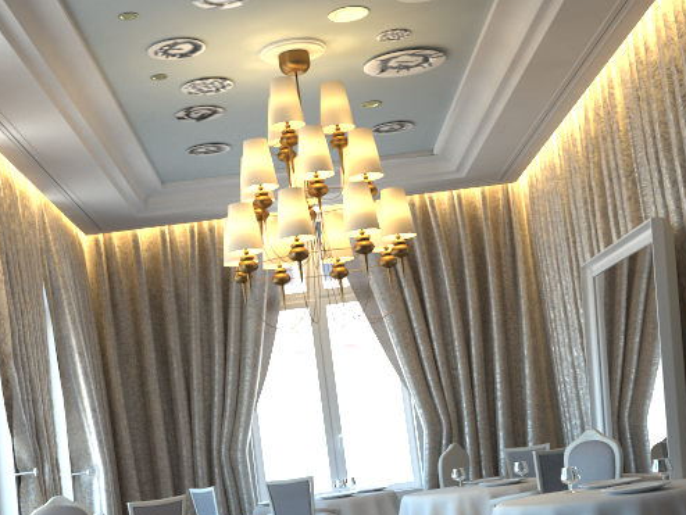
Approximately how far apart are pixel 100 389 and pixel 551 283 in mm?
4980

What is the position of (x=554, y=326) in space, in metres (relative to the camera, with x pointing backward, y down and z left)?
(-13.42, 0.76, -2.29)

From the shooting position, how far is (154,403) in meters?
13.6

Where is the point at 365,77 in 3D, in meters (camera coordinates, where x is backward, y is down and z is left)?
(-10.25, -1.49, -0.19)

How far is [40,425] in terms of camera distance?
10.2 m

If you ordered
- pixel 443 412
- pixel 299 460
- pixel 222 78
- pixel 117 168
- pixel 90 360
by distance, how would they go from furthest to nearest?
pixel 299 460 → pixel 443 412 → pixel 90 360 → pixel 117 168 → pixel 222 78

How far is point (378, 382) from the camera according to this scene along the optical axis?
67.7 ft

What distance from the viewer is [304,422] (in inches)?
807

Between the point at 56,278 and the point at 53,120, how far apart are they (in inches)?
122

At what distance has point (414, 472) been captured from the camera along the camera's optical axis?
1405 cm

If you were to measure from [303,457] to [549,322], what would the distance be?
7800 mm

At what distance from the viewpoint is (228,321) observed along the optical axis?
545 inches

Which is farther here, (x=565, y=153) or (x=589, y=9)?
(x=565, y=153)

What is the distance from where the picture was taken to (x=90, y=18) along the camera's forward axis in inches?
320

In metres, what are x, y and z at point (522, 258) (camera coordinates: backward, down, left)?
(-14.02, 0.02, -2.03)

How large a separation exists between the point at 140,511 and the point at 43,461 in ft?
4.02

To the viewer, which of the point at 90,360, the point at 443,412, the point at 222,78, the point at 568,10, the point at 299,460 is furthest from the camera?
the point at 299,460

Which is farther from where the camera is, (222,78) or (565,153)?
(565,153)

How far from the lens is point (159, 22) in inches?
330

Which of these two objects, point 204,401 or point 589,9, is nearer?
point 589,9

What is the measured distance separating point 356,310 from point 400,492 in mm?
7237

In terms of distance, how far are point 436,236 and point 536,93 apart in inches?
149

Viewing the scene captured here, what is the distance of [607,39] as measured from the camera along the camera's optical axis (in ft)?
30.3
